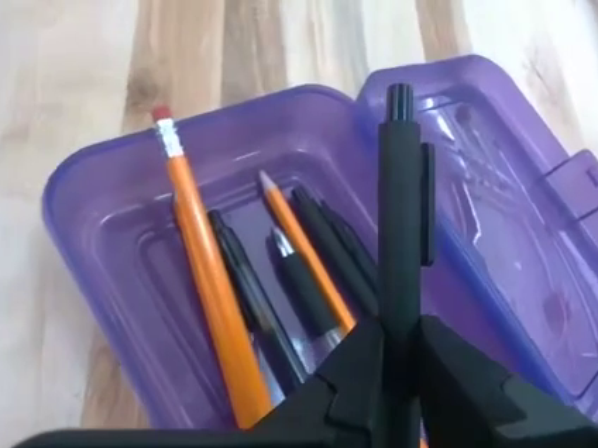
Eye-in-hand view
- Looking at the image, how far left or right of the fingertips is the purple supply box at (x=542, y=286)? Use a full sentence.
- Laterally, the purple supply box at (x=542, y=286) lies away from the gripper tips by 10.2 cm to the right.
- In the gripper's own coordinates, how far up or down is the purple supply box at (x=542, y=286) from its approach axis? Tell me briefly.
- It's 5.6 cm down.
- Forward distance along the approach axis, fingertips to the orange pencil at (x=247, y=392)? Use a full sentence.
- To be level with the orange pencil at (x=247, y=392), the gripper must still advance 4.1 cm.
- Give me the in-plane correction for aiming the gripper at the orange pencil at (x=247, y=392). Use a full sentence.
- The sideways and vertical offset from the gripper's axis to the orange pencil at (x=247, y=392) is 4.8 cm to the left and 4.8 cm down.
